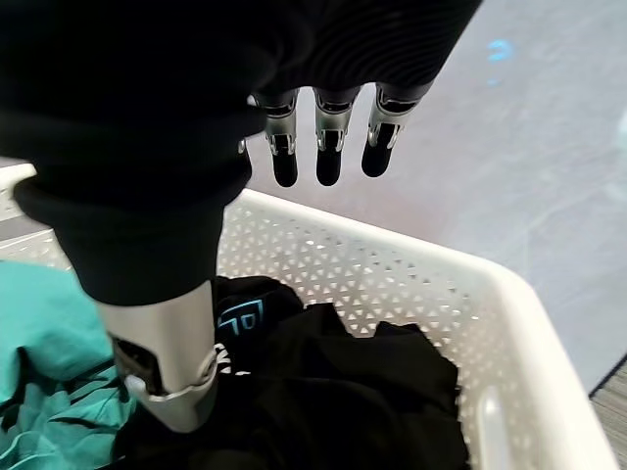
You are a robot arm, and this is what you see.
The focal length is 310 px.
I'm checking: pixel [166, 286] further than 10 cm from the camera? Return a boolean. false
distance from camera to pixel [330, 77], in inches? 4 in
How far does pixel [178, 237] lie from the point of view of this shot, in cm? 6 cm
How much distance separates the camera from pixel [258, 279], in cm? 25 cm
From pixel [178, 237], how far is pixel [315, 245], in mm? 227 mm
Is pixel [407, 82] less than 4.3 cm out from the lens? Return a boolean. false
